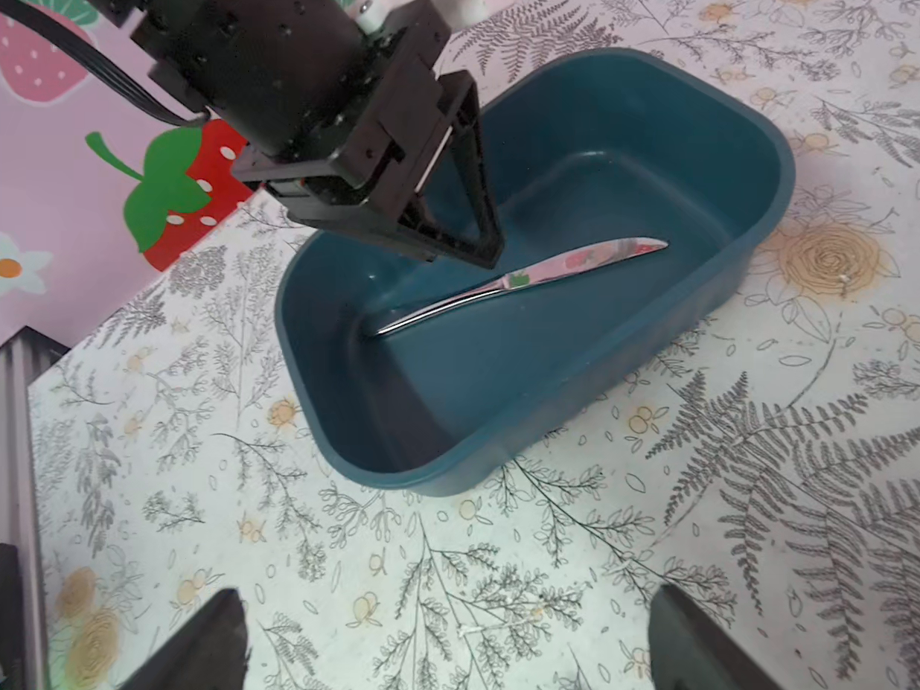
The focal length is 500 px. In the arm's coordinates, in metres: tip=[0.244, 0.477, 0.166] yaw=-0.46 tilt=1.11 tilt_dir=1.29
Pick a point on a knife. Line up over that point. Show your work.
Knife: at (596, 255)
Going straight down, the gripper lands at: (557, 666)
Gap right in the picture ≈ 0.050 m
Gap up in the picture ≈ 0.190 m
Picture right, in the arm's axes = (cos(yaw), sin(yaw)) = (cos(-0.46), sin(-0.46)) = (0.896, -0.444)
Picture up, in the arm's axes = (-sin(yaw), cos(yaw)) = (0.444, 0.896)
Move = gap right · picture right + gap up · picture up = 0.050 · (0.896, -0.444) + 0.190 · (0.444, 0.896) = (0.129, 0.148) m
Target = tip + move = (0.244, 0.477) + (0.129, 0.148) = (0.373, 0.625) m
Distance to move = √(0.129² + 0.148²) = 0.196 m
Lined up before the move (within 0.02 m)? 0.196 ≥ 0.02, so no
